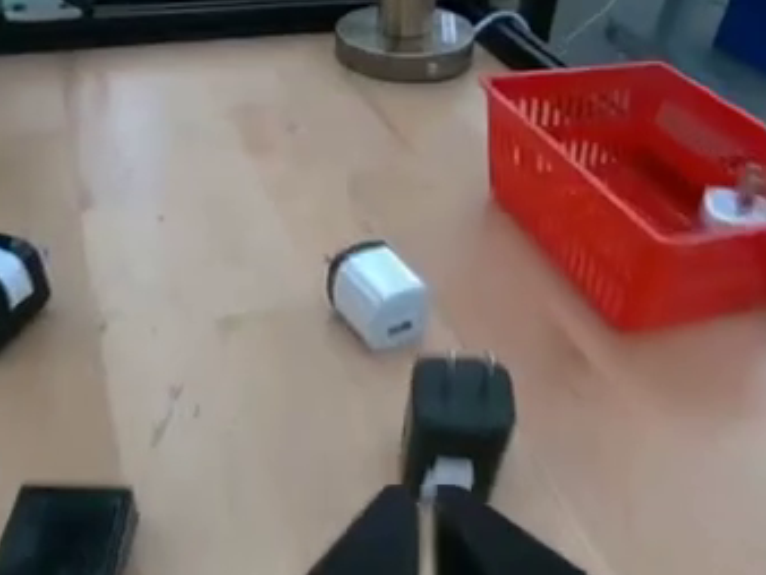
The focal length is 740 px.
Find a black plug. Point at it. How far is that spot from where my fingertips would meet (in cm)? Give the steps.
Where the fingertips would meet: pixel (421, 513), depth ≈ 10.9 cm
Black plug: pixel (458, 408), depth ≈ 22.4 cm
Forward = object depth - fingertip depth = 22.4 - 10.9 = 11.5 cm
Right of the fingertips ≈ 2.3 cm
Down from the fingertips ≈ -1.2 cm
Distance = √(forward² + right² + down²) = √(11.5² + 2.3² + (-1.2)²) = 11.8 cm
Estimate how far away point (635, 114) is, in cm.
39.5
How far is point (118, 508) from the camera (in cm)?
21.9
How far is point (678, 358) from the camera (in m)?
0.306
